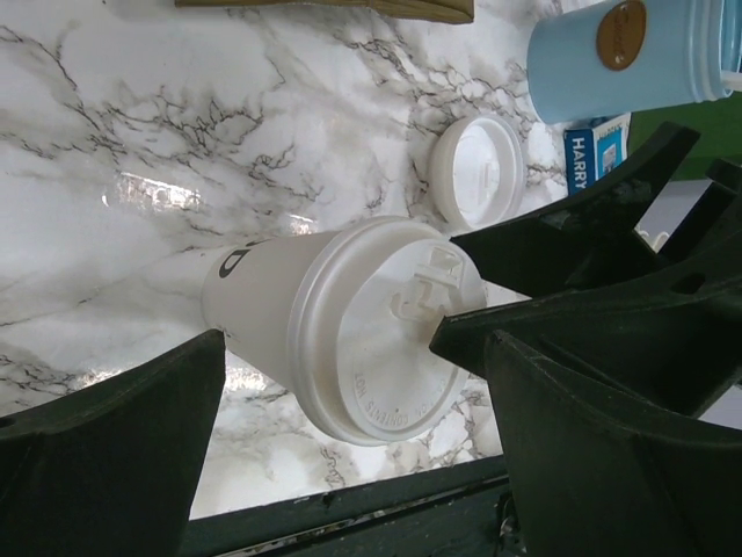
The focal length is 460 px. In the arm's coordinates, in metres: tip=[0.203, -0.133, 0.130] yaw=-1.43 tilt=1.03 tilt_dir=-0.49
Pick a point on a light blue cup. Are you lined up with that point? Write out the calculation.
Light blue cup: pixel (691, 46)
Where the gripper would land if lowered straight down: (354, 341)
Error right in the image ≈ 0.344 m
Error up in the image ≈ 0.182 m
Image right, in the arm's axes = (cos(yaw), sin(yaw)) = (cos(-1.43), sin(-1.43)) = (0.140, -0.990)
Image up, in the arm's axes = (-sin(yaw), cos(yaw)) = (0.990, 0.140)
Move = error right · image right + error up · image up = 0.344 · (0.140, -0.990) + 0.182 · (0.990, 0.140) = (0.228, -0.315) m
Target = tip + move = (0.203, -0.133) + (0.228, -0.315) = (0.431, -0.448) m
Length of the move = √(0.228² + (-0.315)²) = 0.389 m
Lined up (within 0.02 m)? 0.389 ≥ 0.02, so no
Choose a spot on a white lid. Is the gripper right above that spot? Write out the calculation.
White lid: pixel (475, 167)
Where the gripper would land if lowered straight down: (354, 341)
Error right in the image ≈ 0.217 m
Error up in the image ≈ 0.087 m
Image right, in the arm's axes = (cos(yaw), sin(yaw)) = (cos(-1.43), sin(-1.43)) = (0.140, -0.990)
Image up, in the arm's axes = (-sin(yaw), cos(yaw)) = (0.990, 0.140)
Move = error right · image right + error up · image up = 0.217 · (0.140, -0.990) + 0.087 · (0.990, 0.140) = (0.117, -0.203) m
Target = tip + move = (0.203, -0.133) + (0.117, -0.203) = (0.320, -0.336) m
Length of the move = √(0.117² + (-0.203)²) = 0.234 m
Lined up (within 0.02 m)? 0.234 ≥ 0.02, so no
